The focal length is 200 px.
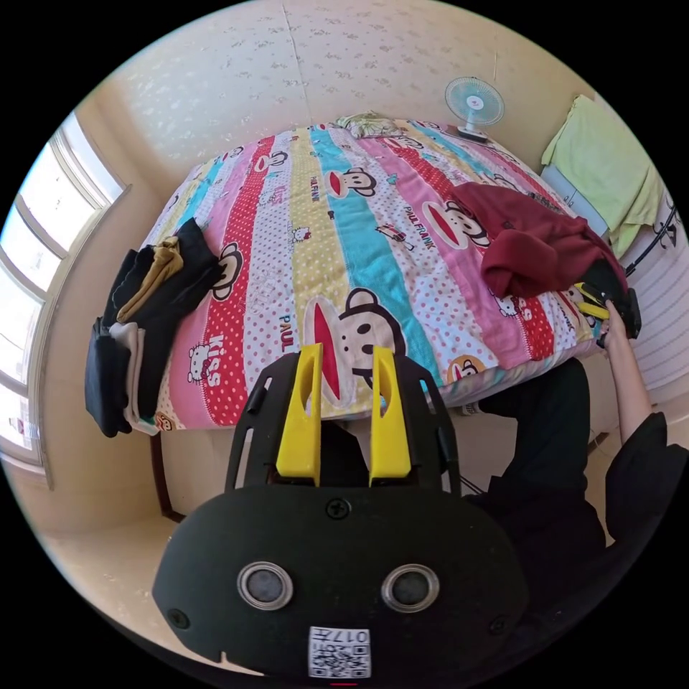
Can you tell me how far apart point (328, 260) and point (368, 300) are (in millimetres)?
148

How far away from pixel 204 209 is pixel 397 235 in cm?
88.5

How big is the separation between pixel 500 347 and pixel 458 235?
33.3 centimetres

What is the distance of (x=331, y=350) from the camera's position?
0.385 m

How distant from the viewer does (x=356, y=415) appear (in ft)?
1.148

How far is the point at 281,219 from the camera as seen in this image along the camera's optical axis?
53.8 cm

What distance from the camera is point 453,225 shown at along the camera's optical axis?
1.549ft

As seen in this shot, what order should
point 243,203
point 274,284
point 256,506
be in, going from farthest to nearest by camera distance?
point 243,203
point 274,284
point 256,506

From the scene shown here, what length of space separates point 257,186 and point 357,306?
762 millimetres

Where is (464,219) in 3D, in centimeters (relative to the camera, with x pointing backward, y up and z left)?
(-48.2, 40.4, -36.4)

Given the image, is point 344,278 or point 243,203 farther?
point 243,203

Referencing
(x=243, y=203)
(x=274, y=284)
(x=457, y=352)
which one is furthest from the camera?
(x=243, y=203)

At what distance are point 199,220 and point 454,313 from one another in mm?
1011

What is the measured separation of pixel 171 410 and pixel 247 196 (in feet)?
2.683

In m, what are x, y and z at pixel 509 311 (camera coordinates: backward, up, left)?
(-0.368, 0.090, -0.374)

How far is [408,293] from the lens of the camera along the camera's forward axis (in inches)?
16.49

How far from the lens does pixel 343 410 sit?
1.196 ft

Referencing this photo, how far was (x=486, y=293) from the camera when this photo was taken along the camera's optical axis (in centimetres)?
39.2

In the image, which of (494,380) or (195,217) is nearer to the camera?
(494,380)

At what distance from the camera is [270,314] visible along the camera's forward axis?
1.384ft

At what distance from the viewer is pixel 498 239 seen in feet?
1.043

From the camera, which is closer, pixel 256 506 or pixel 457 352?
pixel 256 506

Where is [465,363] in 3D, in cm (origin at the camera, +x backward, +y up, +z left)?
(-34.8, -2.3, -22.7)
